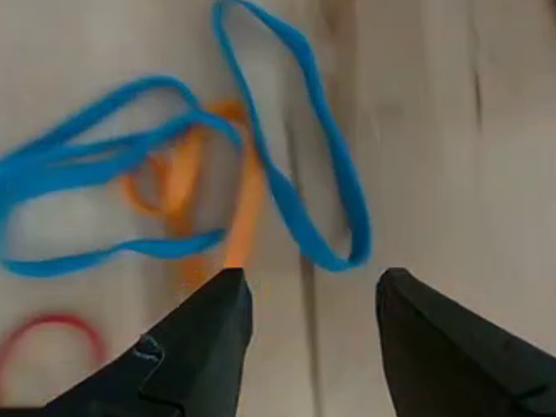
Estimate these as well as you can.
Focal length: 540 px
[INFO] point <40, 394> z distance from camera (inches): 5.6
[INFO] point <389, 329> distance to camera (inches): 3.8
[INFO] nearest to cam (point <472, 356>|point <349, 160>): point <472, 356>
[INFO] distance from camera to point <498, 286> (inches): 6.1
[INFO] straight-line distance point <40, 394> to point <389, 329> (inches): 3.9
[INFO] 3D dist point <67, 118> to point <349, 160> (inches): 3.0
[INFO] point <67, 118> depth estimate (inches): 5.7
